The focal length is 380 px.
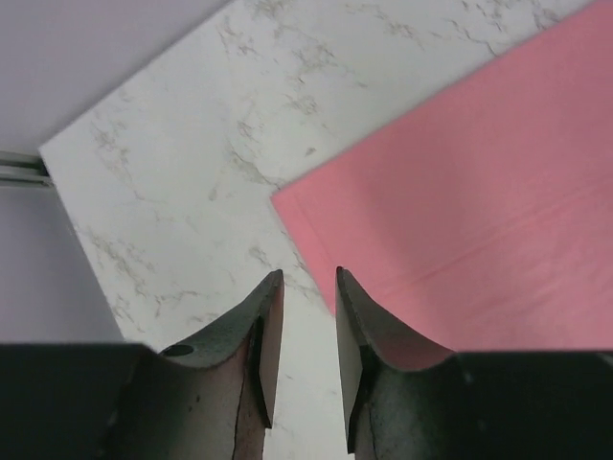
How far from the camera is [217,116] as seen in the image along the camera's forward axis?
0.378 m

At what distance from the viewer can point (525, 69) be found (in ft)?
1.000

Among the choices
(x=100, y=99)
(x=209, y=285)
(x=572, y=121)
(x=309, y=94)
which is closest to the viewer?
(x=572, y=121)

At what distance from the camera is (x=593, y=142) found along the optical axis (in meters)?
0.296

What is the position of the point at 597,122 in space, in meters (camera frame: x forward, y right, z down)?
(0.294, 0.226, -0.087)

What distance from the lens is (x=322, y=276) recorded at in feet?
1.180

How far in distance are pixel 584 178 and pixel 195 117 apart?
357 mm

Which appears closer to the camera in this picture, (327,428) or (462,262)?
(462,262)

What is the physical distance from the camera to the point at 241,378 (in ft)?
0.214

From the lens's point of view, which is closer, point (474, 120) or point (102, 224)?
point (474, 120)

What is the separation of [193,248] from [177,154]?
0.328 feet

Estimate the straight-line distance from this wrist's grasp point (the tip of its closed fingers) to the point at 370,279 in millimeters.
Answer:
208

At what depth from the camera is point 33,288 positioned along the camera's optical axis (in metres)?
0.415

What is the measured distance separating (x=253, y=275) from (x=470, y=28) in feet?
0.974

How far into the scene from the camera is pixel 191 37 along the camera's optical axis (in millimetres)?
381

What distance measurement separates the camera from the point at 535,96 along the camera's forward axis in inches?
11.97

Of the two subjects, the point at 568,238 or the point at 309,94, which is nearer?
the point at 568,238

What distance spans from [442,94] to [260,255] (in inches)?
8.82

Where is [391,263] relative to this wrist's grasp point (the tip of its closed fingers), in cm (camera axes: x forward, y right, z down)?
(19.3, 7.4, 1.0)

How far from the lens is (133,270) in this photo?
41.6cm

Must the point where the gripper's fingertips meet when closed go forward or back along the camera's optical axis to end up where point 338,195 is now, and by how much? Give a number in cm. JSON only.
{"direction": "forward", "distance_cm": 20.2}

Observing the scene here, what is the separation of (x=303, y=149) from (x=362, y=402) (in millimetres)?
307

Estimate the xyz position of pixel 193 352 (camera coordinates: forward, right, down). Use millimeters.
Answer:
(72, -23, 23)

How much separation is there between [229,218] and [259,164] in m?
0.062

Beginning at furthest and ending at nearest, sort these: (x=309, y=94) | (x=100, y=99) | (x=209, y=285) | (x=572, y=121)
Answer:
(x=100, y=99) > (x=209, y=285) > (x=309, y=94) > (x=572, y=121)

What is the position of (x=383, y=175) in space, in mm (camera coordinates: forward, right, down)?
(339, 65, -50)

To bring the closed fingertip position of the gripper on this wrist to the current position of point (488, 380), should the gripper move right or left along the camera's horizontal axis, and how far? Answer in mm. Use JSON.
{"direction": "right", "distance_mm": 17}
